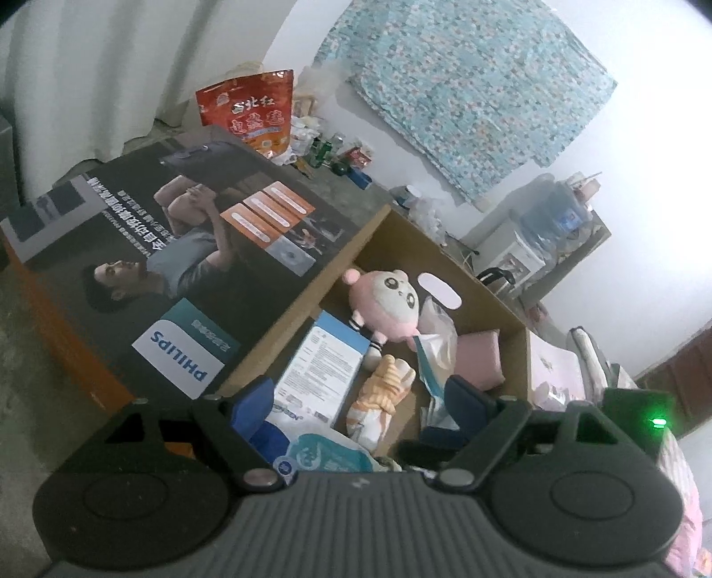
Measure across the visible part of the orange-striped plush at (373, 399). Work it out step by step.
Actual size ≈ 4.5 cm
Edges: (359, 391), (396, 411)
Size in the image = √((396 - 359)² + (411 - 391)²) = 42 px
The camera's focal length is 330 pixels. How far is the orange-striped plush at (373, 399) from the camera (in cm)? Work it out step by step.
Distance = focal length × actual size / size in the image = 330 × 4.5 / 42 = 35.4 cm
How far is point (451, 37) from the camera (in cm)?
121.2
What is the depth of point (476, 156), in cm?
158.4
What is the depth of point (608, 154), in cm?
132.9
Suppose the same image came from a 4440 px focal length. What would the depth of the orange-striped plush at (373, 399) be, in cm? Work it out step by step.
Distance = focal length × actual size / size in the image = 4440 × 4.5 / 42 = 475.7 cm
